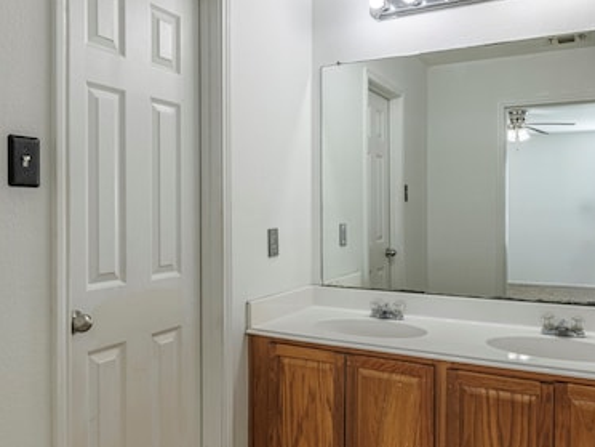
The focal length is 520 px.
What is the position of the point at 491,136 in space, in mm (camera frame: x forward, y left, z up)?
(2181, -847, 376)

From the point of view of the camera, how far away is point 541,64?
204 centimetres

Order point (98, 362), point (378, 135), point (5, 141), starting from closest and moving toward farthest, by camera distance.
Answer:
1. point (5, 141)
2. point (98, 362)
3. point (378, 135)

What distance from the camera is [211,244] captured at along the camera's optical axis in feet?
6.44

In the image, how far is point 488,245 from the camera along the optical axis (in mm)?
2196

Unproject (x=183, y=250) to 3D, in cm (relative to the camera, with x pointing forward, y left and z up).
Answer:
(190, 41, -10)

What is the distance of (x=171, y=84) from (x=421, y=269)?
131 cm

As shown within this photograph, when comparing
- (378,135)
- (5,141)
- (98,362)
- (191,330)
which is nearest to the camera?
(5,141)

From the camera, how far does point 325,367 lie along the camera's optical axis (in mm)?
1935

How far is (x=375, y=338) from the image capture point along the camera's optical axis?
2.02 meters

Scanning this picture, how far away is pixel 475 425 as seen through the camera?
1649mm

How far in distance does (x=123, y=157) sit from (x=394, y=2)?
4.55 ft

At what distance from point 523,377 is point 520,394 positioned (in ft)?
0.18

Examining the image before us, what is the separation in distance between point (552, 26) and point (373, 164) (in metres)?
0.94

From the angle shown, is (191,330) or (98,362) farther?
(191,330)

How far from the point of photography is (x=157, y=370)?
5.91ft

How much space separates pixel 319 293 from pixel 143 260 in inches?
38.6

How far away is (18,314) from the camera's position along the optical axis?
4.20 feet

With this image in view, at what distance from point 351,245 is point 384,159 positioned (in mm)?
441

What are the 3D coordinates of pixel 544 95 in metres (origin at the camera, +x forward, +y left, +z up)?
(2.06, -1.03, 0.53)

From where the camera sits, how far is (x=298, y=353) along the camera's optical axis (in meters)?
2.00

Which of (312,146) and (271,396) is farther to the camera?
(312,146)

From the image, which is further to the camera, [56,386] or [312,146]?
[312,146]
